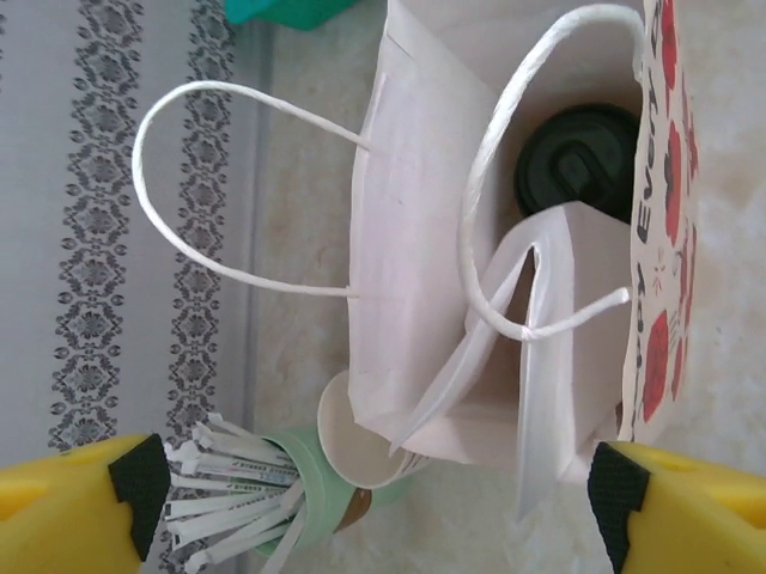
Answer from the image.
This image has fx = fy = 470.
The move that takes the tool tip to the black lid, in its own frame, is 0.13 m right, 0.02 m up and 0.23 m forward.
